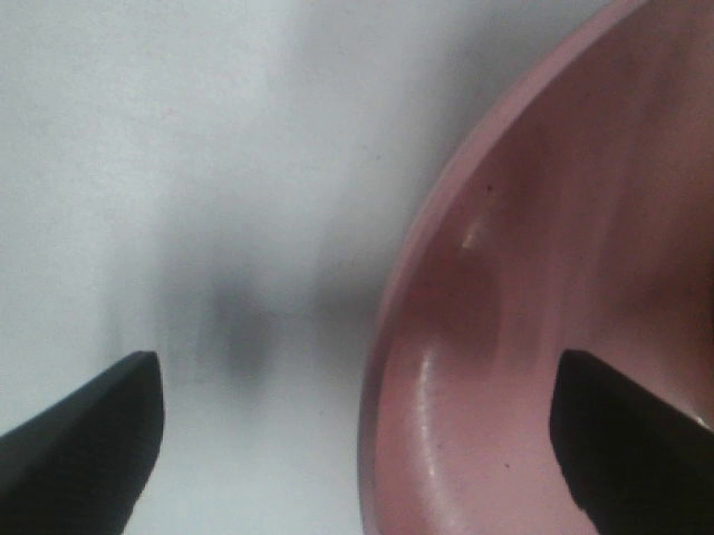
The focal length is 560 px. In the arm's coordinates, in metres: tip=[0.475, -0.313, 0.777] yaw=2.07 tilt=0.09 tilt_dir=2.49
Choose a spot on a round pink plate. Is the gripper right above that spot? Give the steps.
Round pink plate: pixel (536, 223)
Going straight down, the gripper lands at: (351, 358)
Offset right in the image ≈ 0.041 m
Offset up in the image ≈ 0.033 m
Image right, in the arm's axes = (cos(yaw), sin(yaw)) = (cos(2.07), sin(2.07)) = (-0.479, 0.878)
Image up, in the arm's axes = (-sin(yaw), cos(yaw)) = (-0.878, -0.479)
Move = offset right * image right + offset up * image up = 0.041 * (-0.479, 0.878) + 0.033 * (-0.878, -0.479) = (-0.049, 0.020) m
New position = tip + move = (0.475, -0.313) + (-0.049, 0.020) = (0.426, -0.293) m
Distance to move = sqrt((-0.049)^2 + 0.020^2) = 0.053 m
Lined up (within 0.02 m)? 0.053 >= 0.02, so no
